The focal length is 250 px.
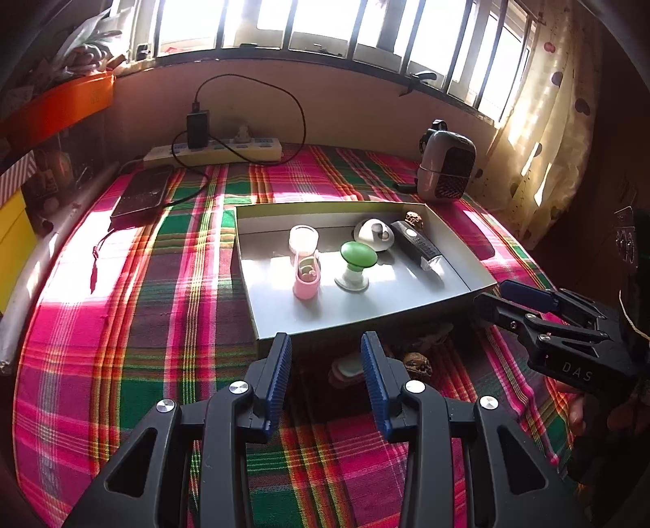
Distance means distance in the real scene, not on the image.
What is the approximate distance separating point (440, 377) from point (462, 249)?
15.8cm

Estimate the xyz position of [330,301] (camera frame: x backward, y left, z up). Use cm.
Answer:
(-21.1, -0.4, -2.1)

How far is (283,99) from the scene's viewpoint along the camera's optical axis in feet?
1.394

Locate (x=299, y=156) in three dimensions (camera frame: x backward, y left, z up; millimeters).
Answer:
(-447, 50, 231)

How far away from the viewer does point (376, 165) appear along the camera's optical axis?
495 mm

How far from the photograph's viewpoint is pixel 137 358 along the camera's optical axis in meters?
0.139

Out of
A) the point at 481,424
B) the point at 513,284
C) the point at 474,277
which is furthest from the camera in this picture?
the point at 474,277

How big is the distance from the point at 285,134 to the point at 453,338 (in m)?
0.510

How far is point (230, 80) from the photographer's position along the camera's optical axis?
0.361 meters

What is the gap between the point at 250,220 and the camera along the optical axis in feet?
0.789

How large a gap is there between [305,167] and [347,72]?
259 mm

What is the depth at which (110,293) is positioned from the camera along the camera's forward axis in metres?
0.168

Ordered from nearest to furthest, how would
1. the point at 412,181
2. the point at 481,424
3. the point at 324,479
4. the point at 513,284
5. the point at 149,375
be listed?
the point at 481,424 < the point at 324,479 < the point at 149,375 < the point at 513,284 < the point at 412,181

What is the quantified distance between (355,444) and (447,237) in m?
0.252

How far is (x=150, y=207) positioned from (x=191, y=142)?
0.624ft

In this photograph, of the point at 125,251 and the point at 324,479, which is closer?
the point at 324,479

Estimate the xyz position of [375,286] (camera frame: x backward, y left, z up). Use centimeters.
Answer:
(-23.4, -4.7, -1.0)

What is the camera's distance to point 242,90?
1.265 feet

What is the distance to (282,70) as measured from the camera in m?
0.376

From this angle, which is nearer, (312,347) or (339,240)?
(312,347)

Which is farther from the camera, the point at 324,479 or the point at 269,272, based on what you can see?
the point at 269,272

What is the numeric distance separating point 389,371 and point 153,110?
590 mm

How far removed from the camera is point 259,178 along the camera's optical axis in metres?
0.351
